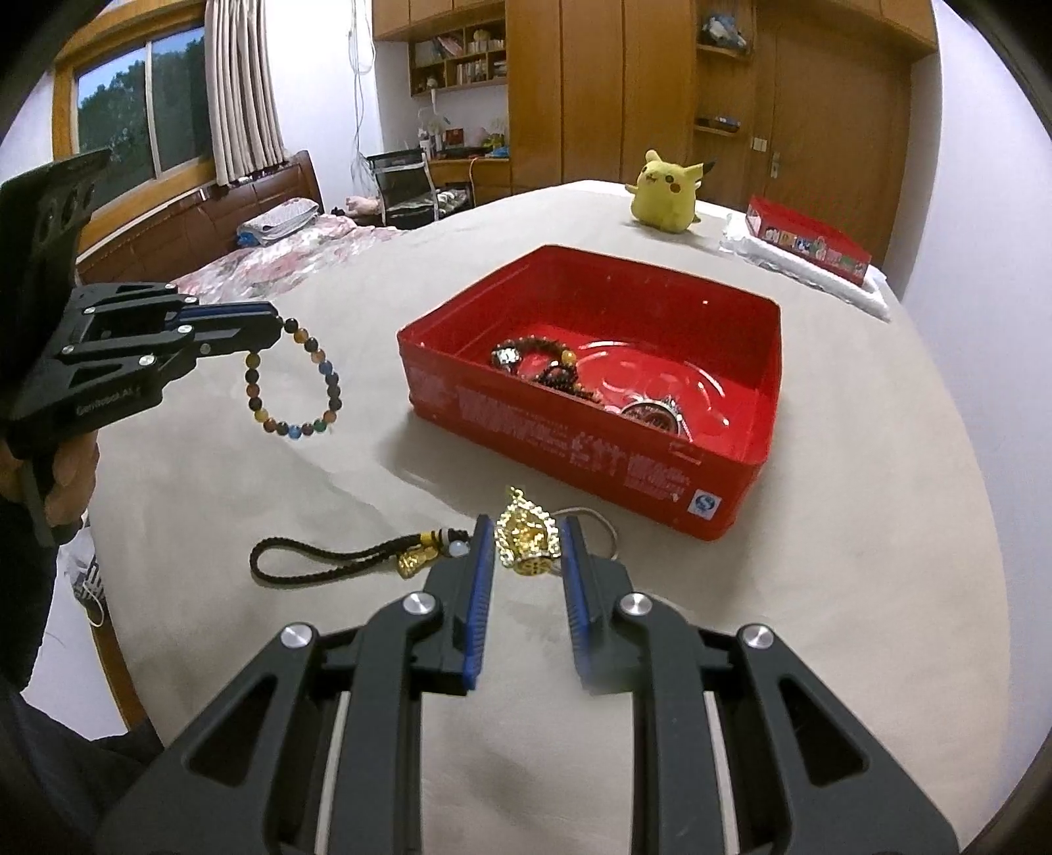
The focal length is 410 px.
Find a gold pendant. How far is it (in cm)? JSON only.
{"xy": [526, 541], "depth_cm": 11.8}
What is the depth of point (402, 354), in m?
0.267
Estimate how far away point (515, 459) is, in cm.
26.8
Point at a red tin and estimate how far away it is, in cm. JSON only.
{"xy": [579, 428], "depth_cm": 21.9}
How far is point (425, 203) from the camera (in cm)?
220.1
